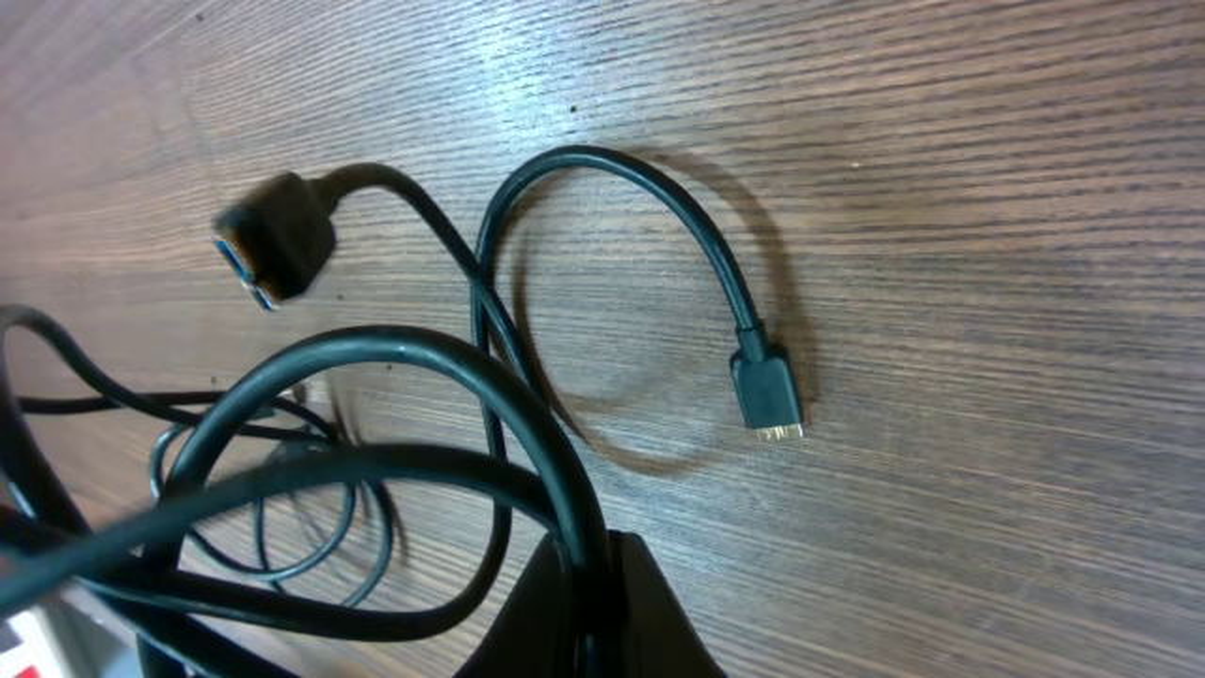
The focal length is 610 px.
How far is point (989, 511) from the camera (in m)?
0.144
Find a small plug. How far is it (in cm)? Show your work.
Position in the image: (763, 375)
Opposite edges: (736, 393), (793, 377)
Apparent size = √((793 − 736)² + (393 − 377)²) = 59 px
Real size ≈ 1.5 cm
Distance = focal length × real size ÷ apparent size = 610 × 1.5 ÷ 59 = 15.5 cm
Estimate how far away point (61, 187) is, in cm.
37.4
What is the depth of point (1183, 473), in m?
0.122
